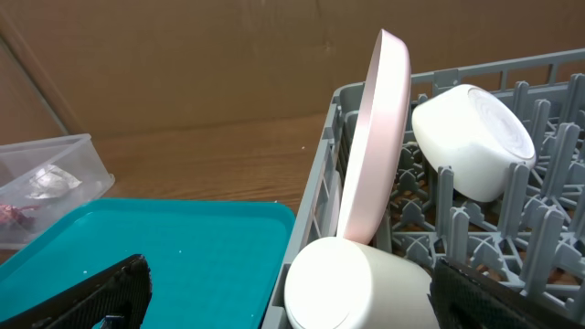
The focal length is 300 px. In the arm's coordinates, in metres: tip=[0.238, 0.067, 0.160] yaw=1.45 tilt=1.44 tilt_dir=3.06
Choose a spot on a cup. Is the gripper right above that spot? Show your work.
Cup: at (352, 283)
Where the gripper would land: below the picture
Offset right in the picture: about 0.018 m
Offset up in the picture: about 0.033 m
Picture right, in the arm's axes = (cos(yaw), sin(yaw)) = (cos(1.45), sin(1.45)) = (0.121, 0.993)
Picture up, in the arm's axes = (-sin(yaw), cos(yaw)) = (-0.993, 0.121)
Move = offset right * picture right + offset up * picture up = 0.018 * (0.121, 0.993) + 0.033 * (-0.993, 0.121) = (-0.031, 0.022) m
Target = tip + move = (0.238, 0.067) + (-0.031, 0.022) = (0.207, 0.089) m
Distance to move = sqrt((-0.031)^2 + 0.022^2) = 0.038 m
Lined up (within 0.02 m)? 0.038 >= 0.02, so no
